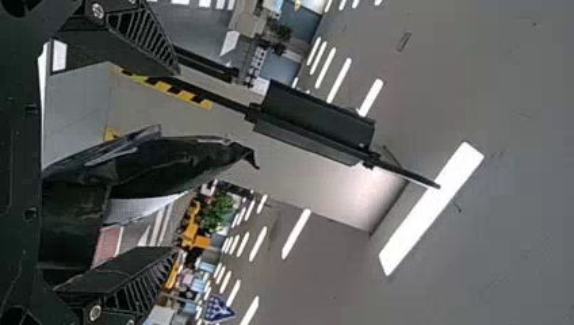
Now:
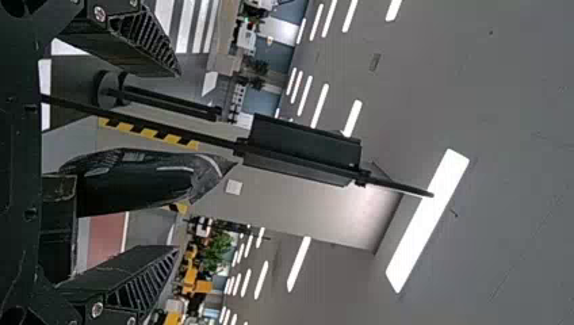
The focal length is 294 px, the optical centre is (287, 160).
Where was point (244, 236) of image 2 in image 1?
[246, 200]
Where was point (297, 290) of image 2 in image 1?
[290, 258]
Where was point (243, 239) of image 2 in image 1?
[245, 203]
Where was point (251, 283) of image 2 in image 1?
[247, 245]
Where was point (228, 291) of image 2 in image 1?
[225, 250]
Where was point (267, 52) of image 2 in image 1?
[293, 17]
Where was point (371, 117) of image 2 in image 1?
[390, 98]
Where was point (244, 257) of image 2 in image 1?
[244, 221]
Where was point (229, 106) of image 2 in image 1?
[247, 69]
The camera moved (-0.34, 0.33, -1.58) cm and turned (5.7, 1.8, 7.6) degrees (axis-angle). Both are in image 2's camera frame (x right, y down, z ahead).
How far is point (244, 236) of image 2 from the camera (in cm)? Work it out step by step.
In image 1: (246, 200)
Lens distortion: small
Corrected for the turn = (246, 200) rotated by (-5.7, -1.8, -7.6) degrees = (243, 236)
Disparity in x = 243 - 244 = -1 px, too small to triangulate
Estimated depth ≈ 953.2 cm
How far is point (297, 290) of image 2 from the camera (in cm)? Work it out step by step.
In image 1: (290, 258)
Lens distortion: small
Corrected for the turn = (290, 258) rotated by (-5.7, -1.8, -7.6) degrees = (296, 291)
Disparity in x = 296 - 297 = -1 px, too small to triangulate
Estimated depth ≈ 498.3 cm
